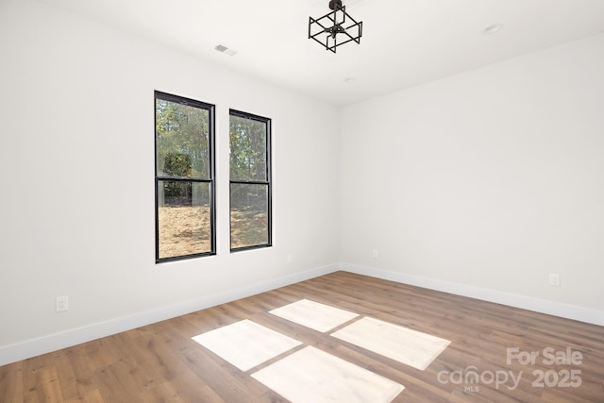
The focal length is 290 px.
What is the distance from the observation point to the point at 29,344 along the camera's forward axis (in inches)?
93.7

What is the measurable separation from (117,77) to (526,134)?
4.42 m

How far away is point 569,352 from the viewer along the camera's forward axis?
2.43 meters

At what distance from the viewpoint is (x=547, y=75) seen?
3240mm

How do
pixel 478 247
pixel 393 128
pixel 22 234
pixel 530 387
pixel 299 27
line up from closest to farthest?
pixel 530 387
pixel 22 234
pixel 299 27
pixel 478 247
pixel 393 128

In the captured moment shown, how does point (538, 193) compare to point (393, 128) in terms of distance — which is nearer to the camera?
point (538, 193)

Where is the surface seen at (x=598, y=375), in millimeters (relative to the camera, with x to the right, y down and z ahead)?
(2135, 1249, 2117)

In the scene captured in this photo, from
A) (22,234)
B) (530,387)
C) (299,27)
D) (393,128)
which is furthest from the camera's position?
(393,128)

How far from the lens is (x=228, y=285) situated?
3.70 meters

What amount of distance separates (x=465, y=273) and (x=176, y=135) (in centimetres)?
398

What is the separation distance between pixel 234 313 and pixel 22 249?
1.96 metres

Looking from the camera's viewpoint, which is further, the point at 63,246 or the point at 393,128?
the point at 393,128

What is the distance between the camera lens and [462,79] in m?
3.86

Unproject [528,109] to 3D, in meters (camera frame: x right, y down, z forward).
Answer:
(2.60, -1.06, 3.37)

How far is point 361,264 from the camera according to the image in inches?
198

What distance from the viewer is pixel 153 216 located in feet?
10.0

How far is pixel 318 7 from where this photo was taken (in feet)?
8.27

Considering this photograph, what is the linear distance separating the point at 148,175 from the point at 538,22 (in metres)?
4.05

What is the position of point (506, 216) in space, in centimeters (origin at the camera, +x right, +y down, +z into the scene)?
(245, 18, 353)

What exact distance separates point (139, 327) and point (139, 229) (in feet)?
3.19

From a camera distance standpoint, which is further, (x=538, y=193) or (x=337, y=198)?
(x=337, y=198)

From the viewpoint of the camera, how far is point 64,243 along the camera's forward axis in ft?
8.38

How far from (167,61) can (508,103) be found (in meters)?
3.93
